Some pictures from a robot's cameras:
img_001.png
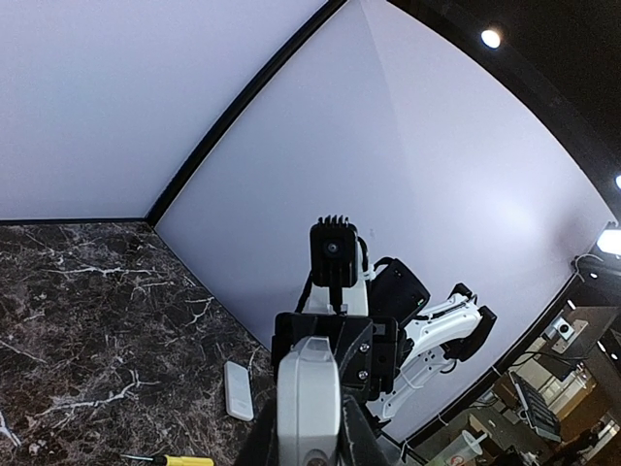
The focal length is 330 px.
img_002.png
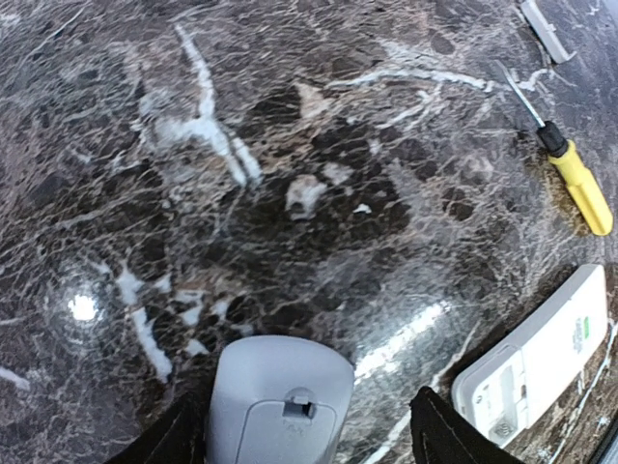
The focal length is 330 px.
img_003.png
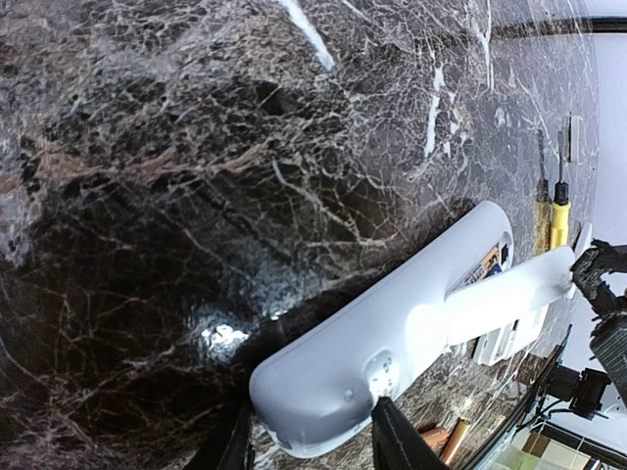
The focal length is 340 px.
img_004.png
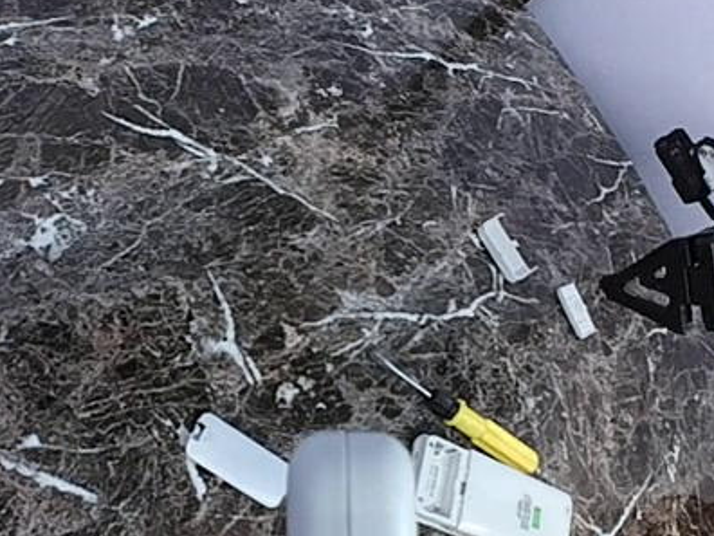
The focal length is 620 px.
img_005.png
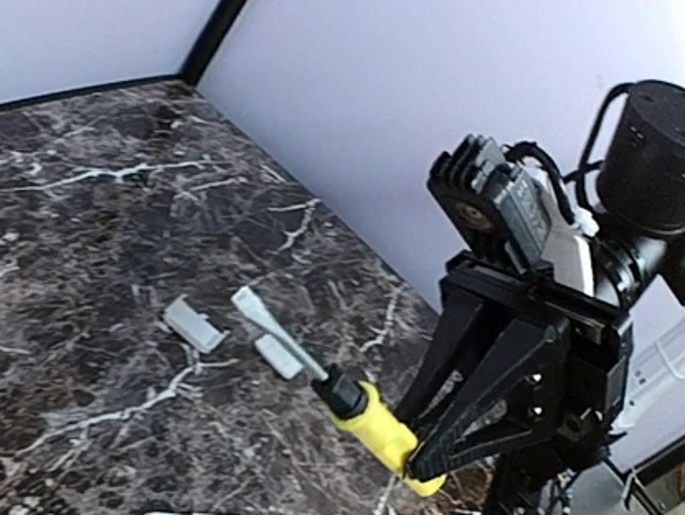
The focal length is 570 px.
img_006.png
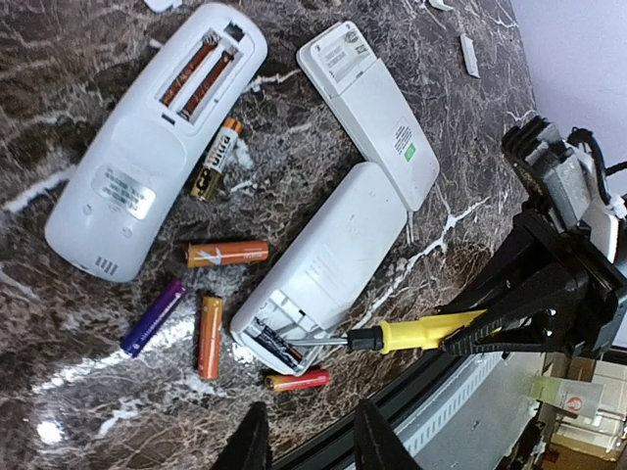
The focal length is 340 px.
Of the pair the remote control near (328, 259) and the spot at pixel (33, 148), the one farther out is the remote control near (328, 259).
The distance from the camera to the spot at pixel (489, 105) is 35 cm.
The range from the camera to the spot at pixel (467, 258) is 32 cm.
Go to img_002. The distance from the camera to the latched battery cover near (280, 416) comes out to 8 cm.
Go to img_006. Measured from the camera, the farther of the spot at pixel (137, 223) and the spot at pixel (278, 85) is the spot at pixel (278, 85).
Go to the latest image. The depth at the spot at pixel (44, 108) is 11 cm.
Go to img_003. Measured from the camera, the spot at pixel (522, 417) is 45 cm away.
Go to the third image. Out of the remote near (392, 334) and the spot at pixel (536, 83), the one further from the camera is the spot at pixel (536, 83).
